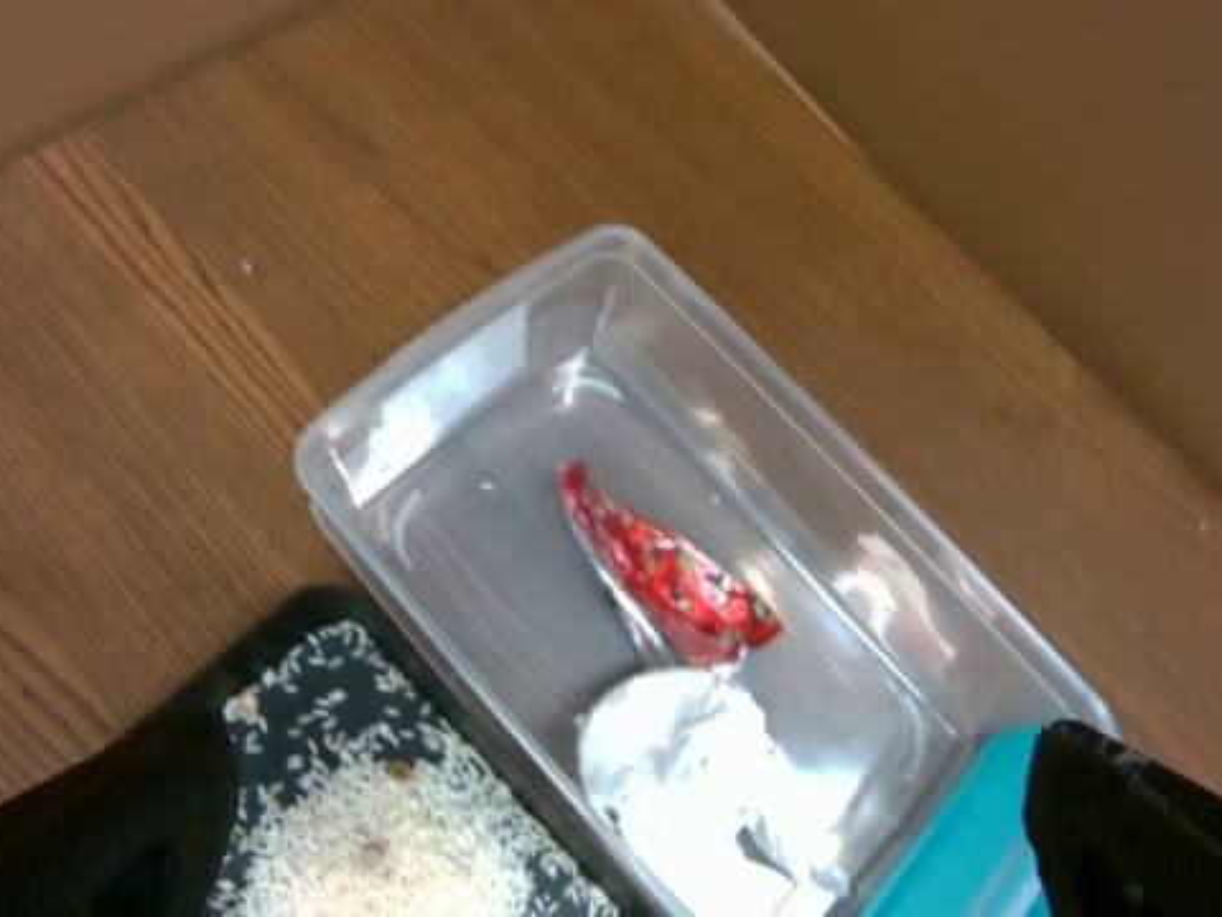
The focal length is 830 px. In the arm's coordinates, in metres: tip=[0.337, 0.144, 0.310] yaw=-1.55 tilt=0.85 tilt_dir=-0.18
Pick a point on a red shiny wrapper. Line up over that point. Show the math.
Red shiny wrapper: pixel (716, 622)
Where the gripper would land: (483, 772)
Gap right in the image ≈ 0.105 m
Gap up in the image ≈ 0.070 m
Image right, in the arm's axes = (cos(yaw), sin(yaw)) = (cos(-1.55), sin(-1.55)) = (0.021, -1.000)
Image up, in the arm's axes = (-sin(yaw), cos(yaw)) = (1.000, 0.021)
Move = gap right × image right + gap up × image up = 0.105 × (0.021, -1.000) + 0.070 × (1.000, 0.021) = (0.072, -0.104) m
Target = tip + move = (0.337, 0.144) + (0.072, -0.104) = (0.409, 0.040) m
Distance to move = √(0.072² + (-0.104)²) = 0.126 m
Lined up already (within 0.02 m)? 0.126 ≥ 0.02, so no
